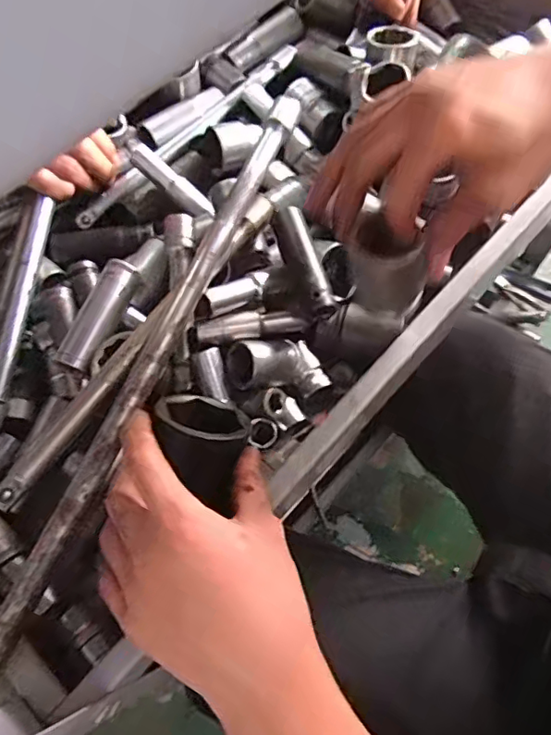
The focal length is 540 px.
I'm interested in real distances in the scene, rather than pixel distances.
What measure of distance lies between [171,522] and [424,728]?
251 mm

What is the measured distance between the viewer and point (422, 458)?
1.903ft

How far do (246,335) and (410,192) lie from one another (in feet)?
0.450

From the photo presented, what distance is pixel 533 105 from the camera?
0.247 metres

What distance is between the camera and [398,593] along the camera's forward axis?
1.378ft

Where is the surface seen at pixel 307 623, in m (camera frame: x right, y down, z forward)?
(0.014, 0.113, 0.241)

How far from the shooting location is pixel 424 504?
0.754 metres

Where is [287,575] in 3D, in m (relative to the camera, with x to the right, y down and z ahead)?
(0.005, 0.096, 0.251)

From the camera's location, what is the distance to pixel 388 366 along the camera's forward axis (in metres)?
0.335

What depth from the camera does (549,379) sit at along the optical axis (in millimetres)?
493

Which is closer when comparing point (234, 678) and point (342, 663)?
point (234, 678)

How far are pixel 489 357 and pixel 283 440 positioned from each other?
0.806 feet

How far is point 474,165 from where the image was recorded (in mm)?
255

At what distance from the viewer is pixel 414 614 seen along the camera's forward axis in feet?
1.333

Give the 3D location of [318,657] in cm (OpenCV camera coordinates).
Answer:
(1.8, 12.3, 23.1)

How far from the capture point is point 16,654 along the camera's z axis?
26.9 cm

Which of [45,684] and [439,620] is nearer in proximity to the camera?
[45,684]

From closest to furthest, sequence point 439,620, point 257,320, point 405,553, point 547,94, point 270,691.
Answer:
point 270,691
point 547,94
point 257,320
point 439,620
point 405,553

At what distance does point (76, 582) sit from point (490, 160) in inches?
12.78

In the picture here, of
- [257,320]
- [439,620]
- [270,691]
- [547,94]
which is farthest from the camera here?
[439,620]

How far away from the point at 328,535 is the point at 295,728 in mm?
526

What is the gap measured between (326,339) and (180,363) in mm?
100

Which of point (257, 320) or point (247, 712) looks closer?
point (247, 712)
